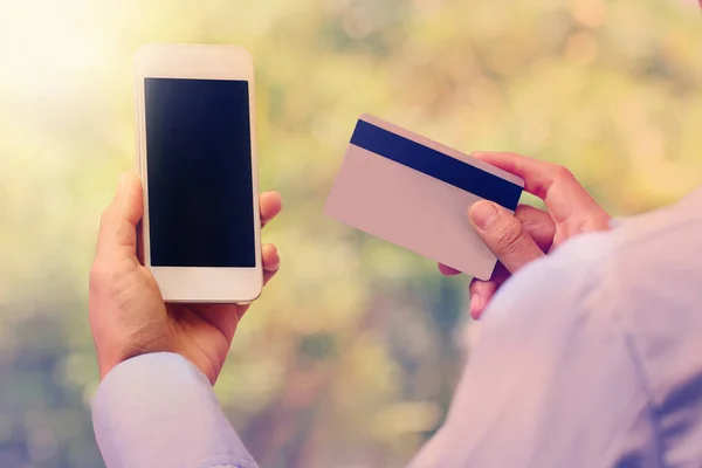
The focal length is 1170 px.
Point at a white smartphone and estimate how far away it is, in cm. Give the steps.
Position in the image: (199, 173)
Endpoints: (190, 45), (208, 302)
Apparent span = sqrt((208 - 190)**2 + (302 - 45)**2) = 258 px
Actual span ~ 12.3 cm
Distance from the camera = focal length * actual span / apparent span = 1170 * 12.3 / 258 = 55.8 cm
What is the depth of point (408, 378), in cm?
63.9
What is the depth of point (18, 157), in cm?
62.0
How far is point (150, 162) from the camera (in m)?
0.55
